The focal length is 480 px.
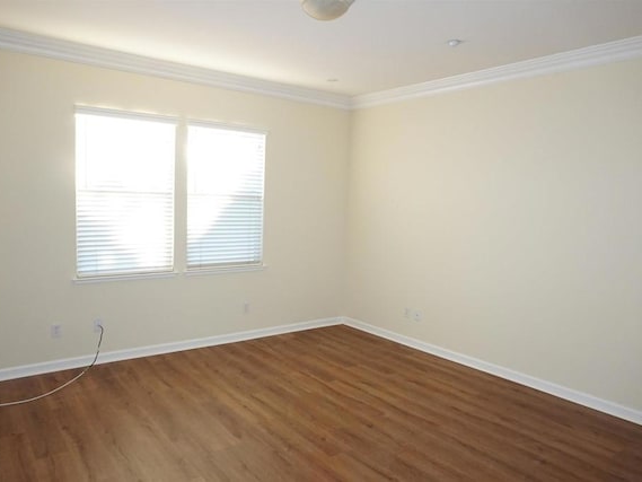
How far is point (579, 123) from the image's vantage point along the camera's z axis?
3796 mm

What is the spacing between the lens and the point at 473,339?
15.1 ft

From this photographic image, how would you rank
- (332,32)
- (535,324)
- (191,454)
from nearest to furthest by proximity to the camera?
(191,454) < (332,32) < (535,324)

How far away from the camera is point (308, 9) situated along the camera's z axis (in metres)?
2.43

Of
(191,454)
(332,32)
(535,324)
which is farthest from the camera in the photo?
(535,324)

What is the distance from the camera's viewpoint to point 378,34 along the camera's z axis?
3.44 metres

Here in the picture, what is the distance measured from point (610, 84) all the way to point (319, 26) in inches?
87.4

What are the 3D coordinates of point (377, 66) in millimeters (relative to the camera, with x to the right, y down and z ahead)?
(502, -1558, 4290)

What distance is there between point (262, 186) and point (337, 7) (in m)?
2.99

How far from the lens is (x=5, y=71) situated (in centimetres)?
374

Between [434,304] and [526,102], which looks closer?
[526,102]

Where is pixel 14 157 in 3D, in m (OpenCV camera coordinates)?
(-2.44, -0.66, 3.81)

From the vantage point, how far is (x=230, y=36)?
361 centimetres

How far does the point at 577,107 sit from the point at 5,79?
14.7 ft

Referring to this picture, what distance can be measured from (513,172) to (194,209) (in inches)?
119

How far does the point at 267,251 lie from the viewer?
5347 mm

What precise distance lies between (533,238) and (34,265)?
418 cm

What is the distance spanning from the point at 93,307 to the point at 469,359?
3523mm

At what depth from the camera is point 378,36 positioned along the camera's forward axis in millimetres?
3490

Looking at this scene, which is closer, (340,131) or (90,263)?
(90,263)

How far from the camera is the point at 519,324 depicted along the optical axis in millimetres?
4226

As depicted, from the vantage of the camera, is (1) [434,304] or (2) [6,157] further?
(1) [434,304]

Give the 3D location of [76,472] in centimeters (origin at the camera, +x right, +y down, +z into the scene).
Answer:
(-136, 129, 267)
